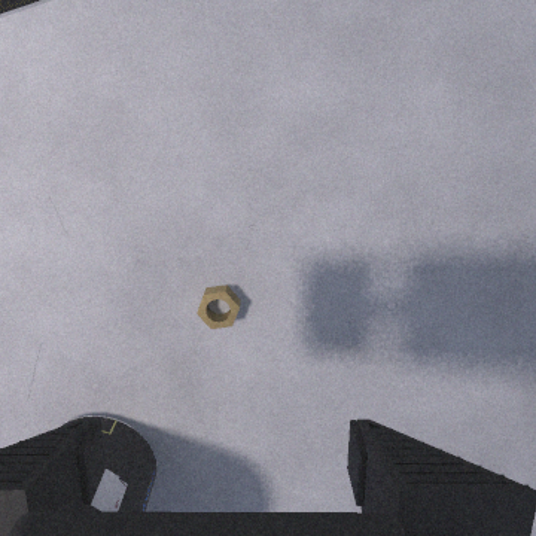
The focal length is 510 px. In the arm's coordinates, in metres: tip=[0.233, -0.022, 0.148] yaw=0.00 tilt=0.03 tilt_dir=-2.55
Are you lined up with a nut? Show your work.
Nut: pixel (215, 317)
Where the gripper would land: (245, 293)
Offset right in the picture: about -0.015 m
Offset up in the picture: about -0.011 m
Picture right, in the arm's axes = (cos(yaw), sin(yaw)) = (cos(0.00), sin(0.00)) = (1.000, 0.000)
Picture up, in the arm's axes = (-sin(yaw), cos(yaw)) = (0.000, 1.000)
Move = offset right * picture right + offset up * picture up = -0.015 * (1.000, 0.000) + (-0.011) * (0.000, 1.000) = (-0.015, -0.011) m
Goal = tip + move = (0.233, -0.022) + (-0.015, -0.011) = (0.218, -0.033) m
Distance to move = sqrt((-0.015)^2 + (-0.011)^2) = 0.019 m
Lined up (within 0.02 m)? 0.019 < 0.02, so yes
